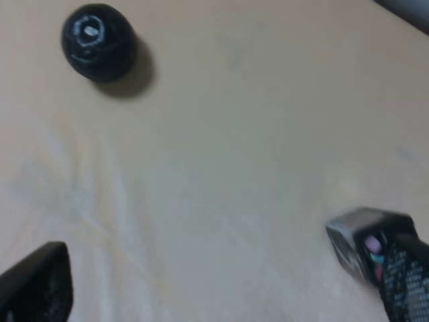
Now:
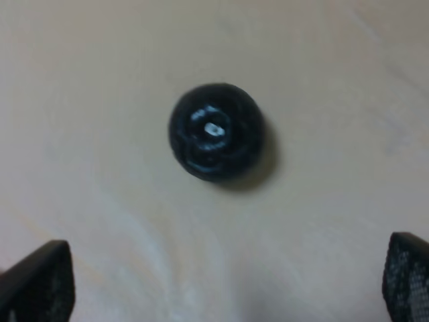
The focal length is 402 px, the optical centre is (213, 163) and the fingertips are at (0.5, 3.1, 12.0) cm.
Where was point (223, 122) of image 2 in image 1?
[97, 25]
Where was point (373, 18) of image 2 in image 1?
out of view
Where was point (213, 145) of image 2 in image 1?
[91, 42]
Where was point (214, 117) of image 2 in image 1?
[90, 22]
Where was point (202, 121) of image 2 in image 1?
[82, 25]
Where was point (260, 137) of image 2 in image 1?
[128, 40]
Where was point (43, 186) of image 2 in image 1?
out of view
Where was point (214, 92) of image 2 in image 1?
[92, 8]
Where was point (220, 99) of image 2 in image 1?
[95, 11]
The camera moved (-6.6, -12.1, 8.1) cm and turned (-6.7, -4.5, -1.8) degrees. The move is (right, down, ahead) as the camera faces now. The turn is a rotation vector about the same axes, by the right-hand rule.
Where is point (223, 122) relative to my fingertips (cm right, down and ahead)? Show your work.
Same point in image 1: (97, 25)
Lens distortion: small
Without the rotation = (97, 25) rotated by (6.7, 4.5, 1.8) degrees = (131, -30)
Disparity in y = -30 - 122 = -152 px
Pixels from centre = -30 - 163 = -193 px
Depth = (focal length · move down - pixels from centre · move ahead) / disparity = (402 · (-12.1) - (-193) · 8.1) / (-152) = (-4864.2 - (-1563.3)) / (-152) = -3300.9 / (-152) = 21.7 cm
Right of the camera = (x - centre x) · depth / focal length = (223 - 213) · 21.7 / 402 = 0.5 cm
Down from the camera = (y - centre y) · depth / focal length = (122 - 163) · 21.7 / 402 = -2.2 cm
From the fingertips = (right, down, depth) - fingertips = (0.5, -2.2, 21.7) - (0.5, 3.1, 12.0) = (0.0, -5.3, 9.7) cm
Between the fingers? no
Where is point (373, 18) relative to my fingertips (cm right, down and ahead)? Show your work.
Same point in image 1: out of view, so can't triangulate
Depth ≈ 26.3 cm
Right of the camera ≈ 10.4 cm
Down from the camera ≈ -9.3 cm
From the fingertips = (right, down, depth) - fingertips = (10.4, -9.3, 26.3) - (0.5, 3.1, 12.0) = (9.9, -12.4, 14.3) cm
Between the fingers? no
